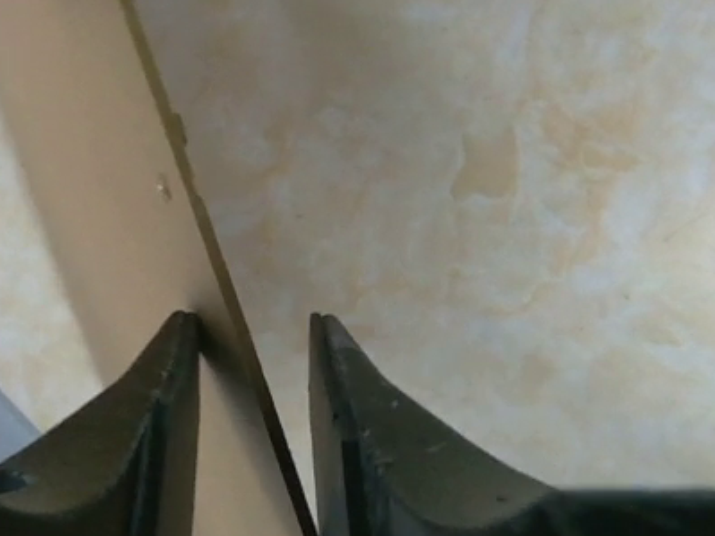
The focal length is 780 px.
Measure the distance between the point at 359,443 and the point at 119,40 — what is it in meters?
0.08

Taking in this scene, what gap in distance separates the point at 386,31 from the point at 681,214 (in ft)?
0.50

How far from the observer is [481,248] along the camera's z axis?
0.37 m

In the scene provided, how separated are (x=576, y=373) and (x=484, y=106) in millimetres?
127

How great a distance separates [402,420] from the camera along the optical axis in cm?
9.2

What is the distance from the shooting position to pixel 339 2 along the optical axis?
37.1cm

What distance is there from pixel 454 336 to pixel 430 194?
6.9 centimetres

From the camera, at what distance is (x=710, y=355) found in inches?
13.53

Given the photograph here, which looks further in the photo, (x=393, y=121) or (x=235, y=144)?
(x=235, y=144)

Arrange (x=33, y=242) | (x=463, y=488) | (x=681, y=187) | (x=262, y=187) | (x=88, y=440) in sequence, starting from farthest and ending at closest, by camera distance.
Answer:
1. (x=33, y=242)
2. (x=262, y=187)
3. (x=681, y=187)
4. (x=88, y=440)
5. (x=463, y=488)

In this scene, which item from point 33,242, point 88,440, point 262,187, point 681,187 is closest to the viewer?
point 88,440

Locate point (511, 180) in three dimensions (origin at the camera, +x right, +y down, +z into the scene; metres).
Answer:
(0.068, -0.040, 0.359)

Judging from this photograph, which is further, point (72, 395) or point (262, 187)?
point (72, 395)

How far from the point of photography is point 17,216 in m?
0.49

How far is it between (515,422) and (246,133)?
0.20 metres

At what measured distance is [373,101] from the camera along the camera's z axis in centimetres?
37.6

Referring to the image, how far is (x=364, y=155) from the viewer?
38.3cm

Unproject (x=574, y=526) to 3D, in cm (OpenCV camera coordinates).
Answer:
(0.9, 1.1, 3.4)

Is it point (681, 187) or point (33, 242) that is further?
point (33, 242)

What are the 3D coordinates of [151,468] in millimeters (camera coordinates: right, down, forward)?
(-20, 19, 73)

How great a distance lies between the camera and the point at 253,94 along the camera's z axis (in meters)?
0.40

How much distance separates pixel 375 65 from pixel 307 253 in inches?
4.06

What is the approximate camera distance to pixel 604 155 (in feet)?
1.12
